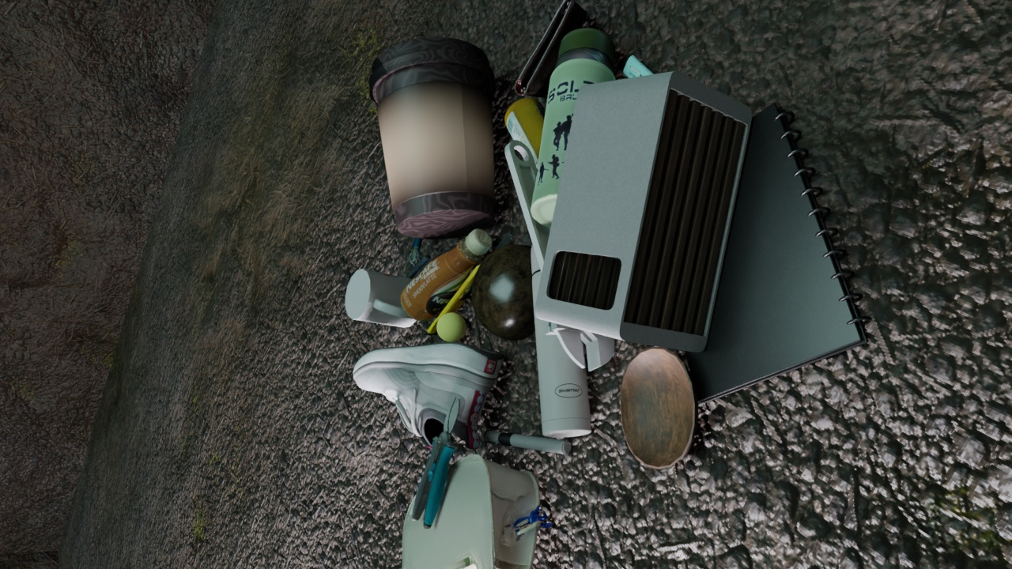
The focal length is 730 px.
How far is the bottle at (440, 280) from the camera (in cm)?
99.1
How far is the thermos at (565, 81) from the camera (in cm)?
79.5
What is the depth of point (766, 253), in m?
0.65
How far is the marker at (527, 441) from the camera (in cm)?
84.6
